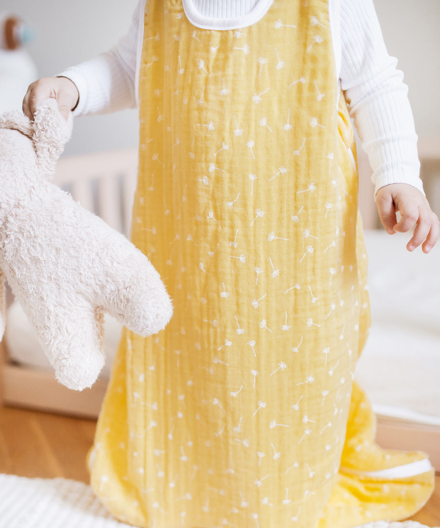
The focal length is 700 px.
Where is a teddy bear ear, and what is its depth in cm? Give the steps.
Pixel: (50, 132)
Edges: (50, 171), (51, 98)
Span in the image = √((51 − 50)² + (171 − 98)²) = 73 px
True span ≈ 8.3 cm
Depth = focal length × true span / span in the image = 700 × 8.3 / 73 = 79.6 cm
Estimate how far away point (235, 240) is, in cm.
94.1
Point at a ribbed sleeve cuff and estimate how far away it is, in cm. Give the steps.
Pixel: (396, 177)
Edges: (371, 176), (421, 179)
Span in the image = √((421 − 371)² + (179 − 176)²) = 50 px
True span ≈ 6.4 cm
Depth = focal length × true span / span in the image = 700 × 6.4 / 50 = 89.6 cm
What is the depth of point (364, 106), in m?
0.939
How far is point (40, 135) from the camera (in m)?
0.794
